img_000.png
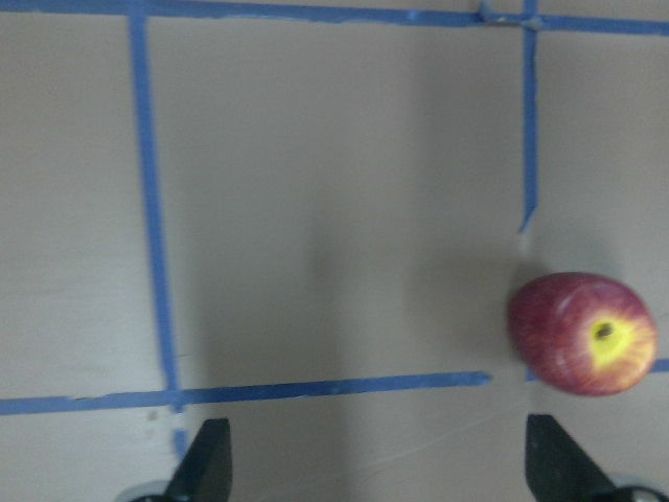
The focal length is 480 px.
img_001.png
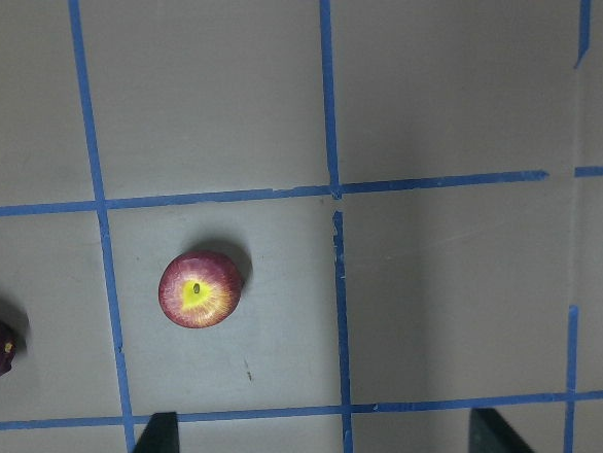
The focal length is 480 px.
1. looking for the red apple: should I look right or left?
Left
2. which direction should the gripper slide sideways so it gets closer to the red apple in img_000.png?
Right
